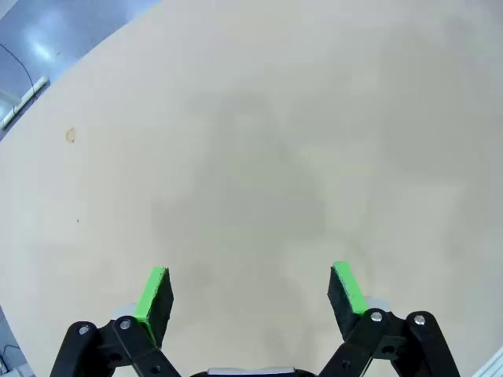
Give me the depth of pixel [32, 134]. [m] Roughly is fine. 0.30 meters
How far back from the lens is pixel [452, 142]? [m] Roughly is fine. 0.24 meters
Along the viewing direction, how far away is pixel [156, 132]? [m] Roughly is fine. 0.28 meters
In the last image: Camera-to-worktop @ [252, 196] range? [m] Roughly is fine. 0.26 meters
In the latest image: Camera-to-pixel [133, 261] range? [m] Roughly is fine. 0.26 meters
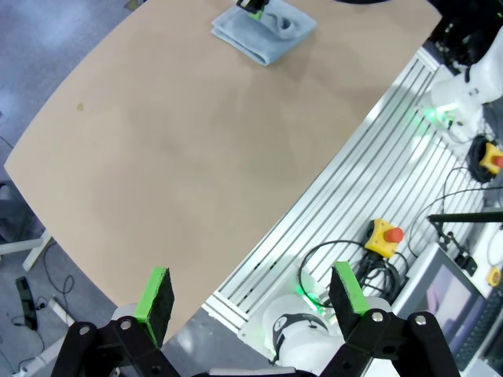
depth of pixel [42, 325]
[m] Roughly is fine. 1.33 meters
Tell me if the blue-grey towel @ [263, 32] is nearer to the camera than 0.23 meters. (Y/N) N
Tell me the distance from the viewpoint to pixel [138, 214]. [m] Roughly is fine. 0.55 meters
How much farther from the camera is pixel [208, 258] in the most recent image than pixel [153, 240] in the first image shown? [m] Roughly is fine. 0.29 meters
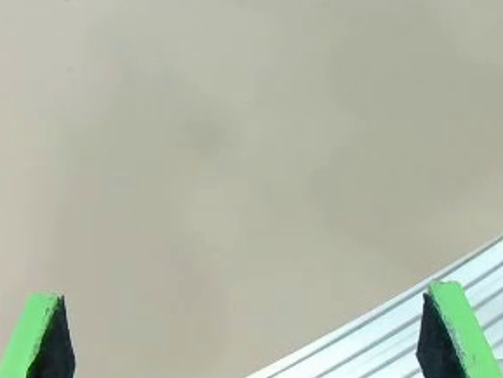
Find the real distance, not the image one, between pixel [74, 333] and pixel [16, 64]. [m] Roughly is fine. 0.32 meters
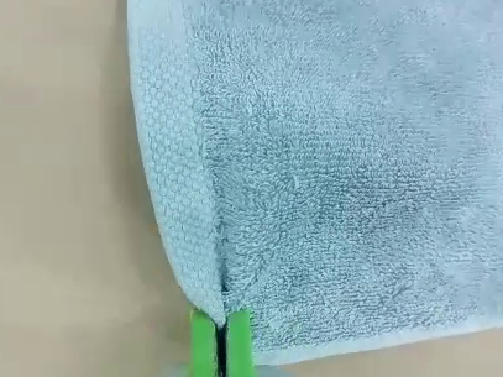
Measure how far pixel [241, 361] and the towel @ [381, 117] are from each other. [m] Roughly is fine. 0.09 meters
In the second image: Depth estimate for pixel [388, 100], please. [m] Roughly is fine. 0.74 meters
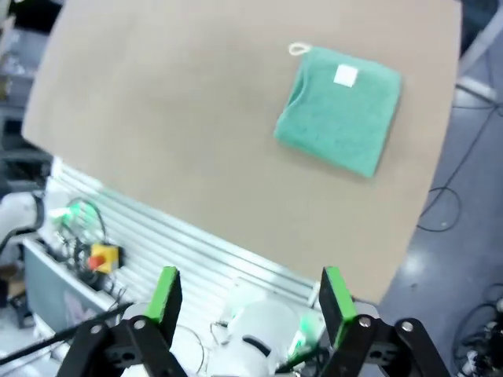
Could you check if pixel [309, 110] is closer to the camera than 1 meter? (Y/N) Y
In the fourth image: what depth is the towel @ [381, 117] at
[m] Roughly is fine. 0.15 meters
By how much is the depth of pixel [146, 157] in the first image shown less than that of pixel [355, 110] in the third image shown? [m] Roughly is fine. 0.43 meters
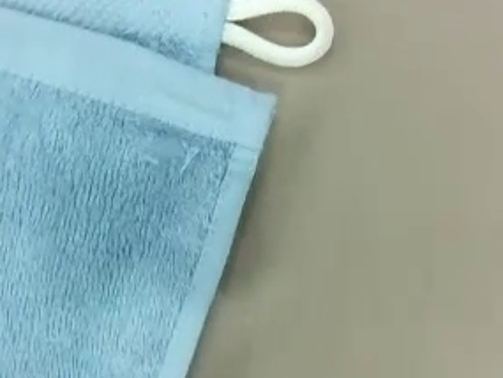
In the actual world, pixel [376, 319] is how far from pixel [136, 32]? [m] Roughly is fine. 0.11 meters
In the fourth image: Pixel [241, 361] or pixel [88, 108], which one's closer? pixel [241, 361]
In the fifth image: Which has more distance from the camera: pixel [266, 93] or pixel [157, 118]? pixel [157, 118]
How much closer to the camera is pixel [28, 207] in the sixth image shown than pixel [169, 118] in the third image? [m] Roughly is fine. 0.51 meters
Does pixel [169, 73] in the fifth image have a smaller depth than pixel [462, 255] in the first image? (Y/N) N
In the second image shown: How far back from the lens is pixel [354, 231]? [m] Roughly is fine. 0.71 meters
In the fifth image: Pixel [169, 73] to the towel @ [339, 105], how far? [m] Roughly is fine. 0.36 meters
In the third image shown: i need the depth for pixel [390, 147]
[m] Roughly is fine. 0.69 meters
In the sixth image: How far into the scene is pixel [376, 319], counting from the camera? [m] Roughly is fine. 0.19 meters
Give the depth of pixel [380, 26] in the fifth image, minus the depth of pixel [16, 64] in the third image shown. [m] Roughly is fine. -0.30 meters
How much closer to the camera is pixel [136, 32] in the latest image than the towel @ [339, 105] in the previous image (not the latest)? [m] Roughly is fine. 0.24 meters
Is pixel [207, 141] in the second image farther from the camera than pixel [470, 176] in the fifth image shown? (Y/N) N
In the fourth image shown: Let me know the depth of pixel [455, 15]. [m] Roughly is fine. 0.14 meters
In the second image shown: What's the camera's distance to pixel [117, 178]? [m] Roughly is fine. 0.55 meters
